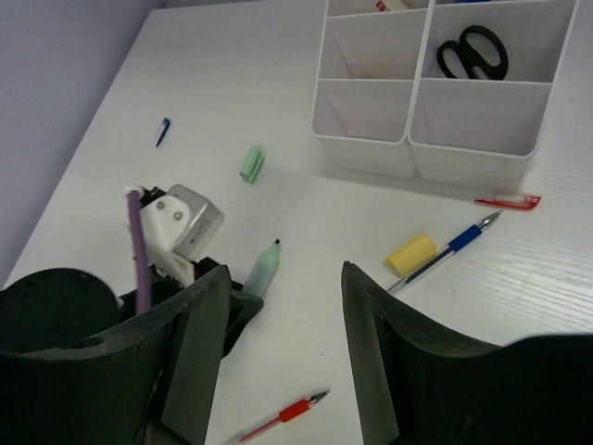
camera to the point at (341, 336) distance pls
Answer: approximately 345 mm
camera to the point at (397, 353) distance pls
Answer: approximately 68 mm
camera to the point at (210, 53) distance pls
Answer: approximately 581 mm
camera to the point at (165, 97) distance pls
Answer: approximately 595 mm
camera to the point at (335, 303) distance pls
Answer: approximately 358 mm
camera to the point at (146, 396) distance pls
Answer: approximately 68 mm
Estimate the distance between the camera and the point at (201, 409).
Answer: approximately 104 mm
